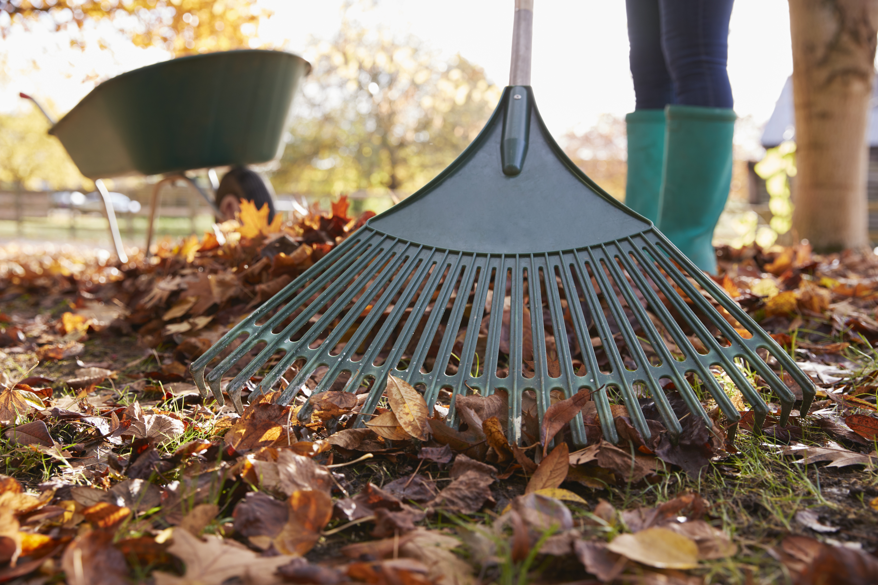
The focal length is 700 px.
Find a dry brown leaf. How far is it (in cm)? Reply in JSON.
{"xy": [657, 548], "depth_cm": 52.7}
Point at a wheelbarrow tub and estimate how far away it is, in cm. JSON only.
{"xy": [184, 115], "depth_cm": 173.3}
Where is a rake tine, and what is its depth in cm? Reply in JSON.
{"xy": [701, 332], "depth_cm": 74.3}
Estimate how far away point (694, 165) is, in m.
1.130
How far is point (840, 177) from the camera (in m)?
2.529
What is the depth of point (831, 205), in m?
2.546
